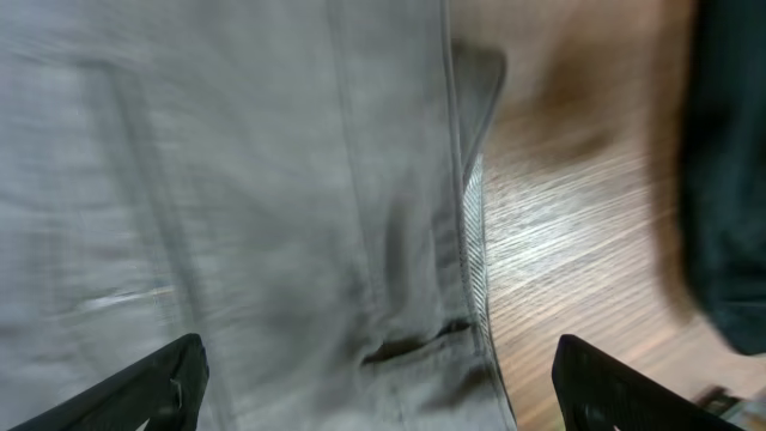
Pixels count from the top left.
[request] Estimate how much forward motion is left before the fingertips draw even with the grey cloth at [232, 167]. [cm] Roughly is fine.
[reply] approx. 7 centimeters
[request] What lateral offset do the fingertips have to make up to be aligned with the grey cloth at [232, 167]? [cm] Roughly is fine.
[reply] left: 6 centimeters
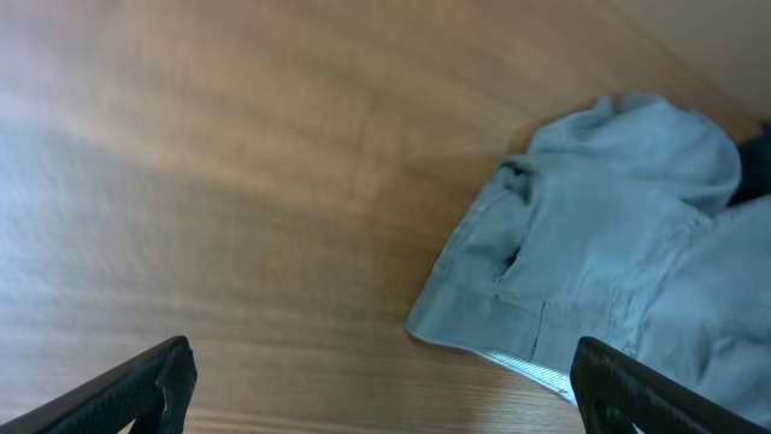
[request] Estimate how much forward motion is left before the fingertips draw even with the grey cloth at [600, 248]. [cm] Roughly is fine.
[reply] approx. 22 centimeters
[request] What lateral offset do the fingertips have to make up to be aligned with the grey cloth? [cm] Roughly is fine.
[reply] right: 19 centimeters
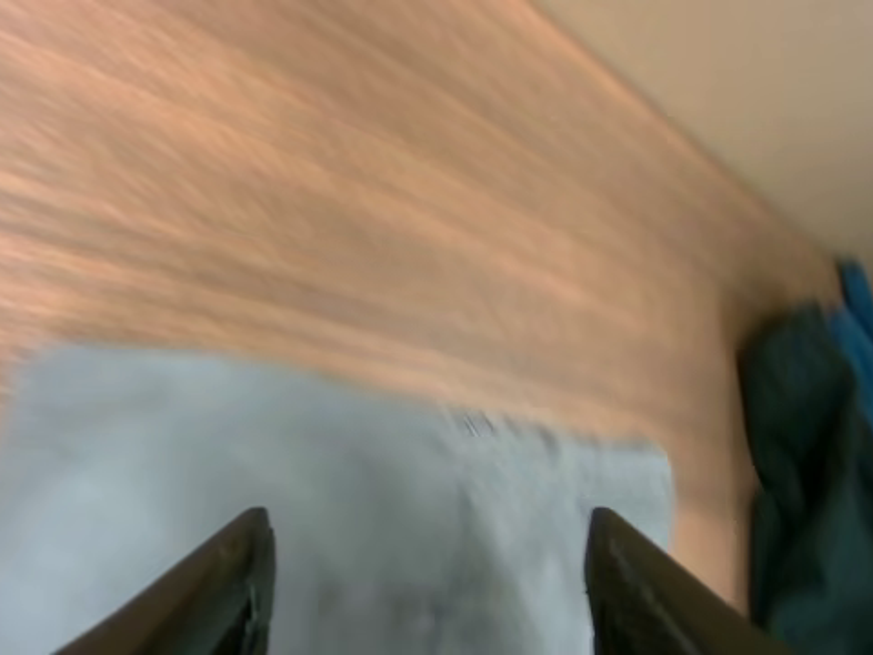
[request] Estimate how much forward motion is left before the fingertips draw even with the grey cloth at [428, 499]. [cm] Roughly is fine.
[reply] approx. 13 centimeters
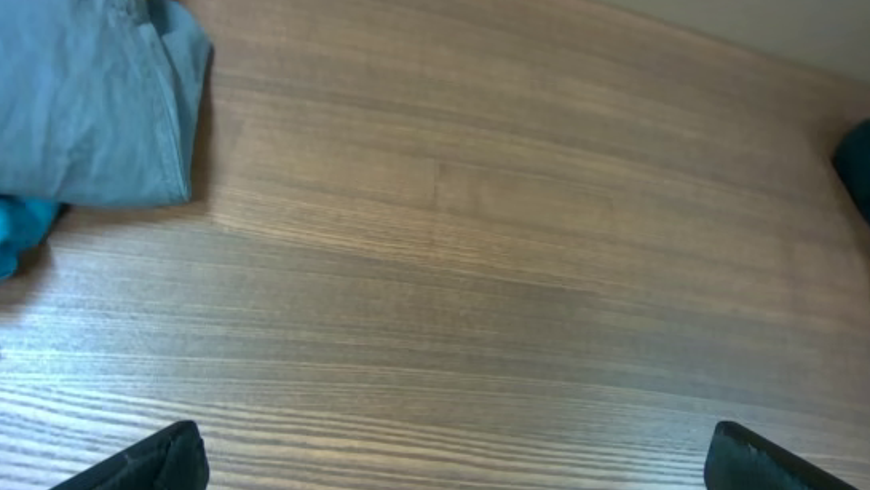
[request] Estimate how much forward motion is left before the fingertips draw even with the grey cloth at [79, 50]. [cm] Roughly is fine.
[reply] approx. 27 centimeters
